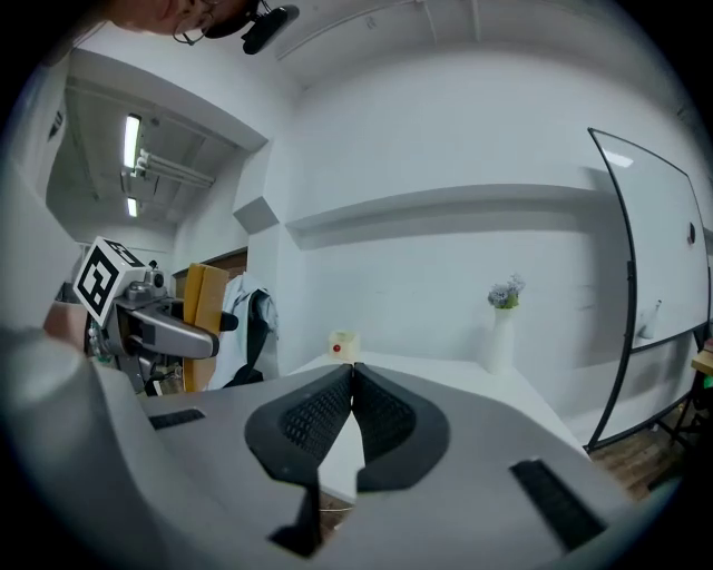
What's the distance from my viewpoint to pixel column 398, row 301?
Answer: Looks like 0.857 metres.
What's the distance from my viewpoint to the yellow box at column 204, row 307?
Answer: Looks like 0.152 metres.
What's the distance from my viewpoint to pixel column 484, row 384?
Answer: Looks like 0.427 metres.
